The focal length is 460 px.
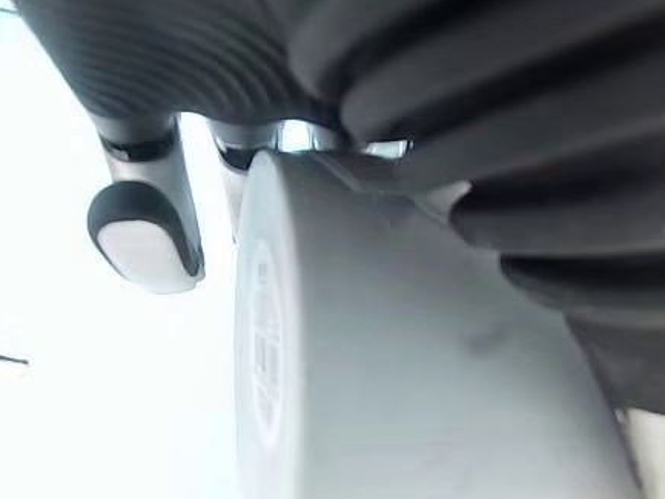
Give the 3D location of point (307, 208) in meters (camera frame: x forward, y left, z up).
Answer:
(0.080, 0.004, 0.007)

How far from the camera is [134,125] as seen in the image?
4.06 inches

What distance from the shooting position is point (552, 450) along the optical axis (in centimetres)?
7.5

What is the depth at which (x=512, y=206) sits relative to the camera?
6.1 centimetres

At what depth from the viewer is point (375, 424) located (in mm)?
71

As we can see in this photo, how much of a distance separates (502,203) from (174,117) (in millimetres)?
81

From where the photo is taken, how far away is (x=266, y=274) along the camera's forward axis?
0.09m

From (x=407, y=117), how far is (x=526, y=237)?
0.074ft

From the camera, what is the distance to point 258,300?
0.10 metres

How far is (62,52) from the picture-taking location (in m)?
0.08

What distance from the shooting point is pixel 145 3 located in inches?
2.80

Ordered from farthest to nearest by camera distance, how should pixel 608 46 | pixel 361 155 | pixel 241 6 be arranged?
pixel 361 155 → pixel 241 6 → pixel 608 46

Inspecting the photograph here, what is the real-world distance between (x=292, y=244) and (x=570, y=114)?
0.04 m

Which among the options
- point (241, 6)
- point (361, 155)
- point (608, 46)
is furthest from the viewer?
point (361, 155)

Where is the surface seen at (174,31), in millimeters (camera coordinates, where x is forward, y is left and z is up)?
(75, 23, 32)

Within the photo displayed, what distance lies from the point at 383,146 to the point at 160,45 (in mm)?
38

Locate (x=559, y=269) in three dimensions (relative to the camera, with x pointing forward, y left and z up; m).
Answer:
(0.064, -0.033, -0.003)

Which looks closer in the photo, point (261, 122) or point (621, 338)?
point (621, 338)

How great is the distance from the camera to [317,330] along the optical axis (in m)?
0.07

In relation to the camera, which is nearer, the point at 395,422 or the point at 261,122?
the point at 395,422

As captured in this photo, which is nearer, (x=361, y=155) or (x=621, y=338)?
(x=621, y=338)

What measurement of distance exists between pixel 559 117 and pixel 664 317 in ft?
0.10

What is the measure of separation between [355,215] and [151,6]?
4.1cm
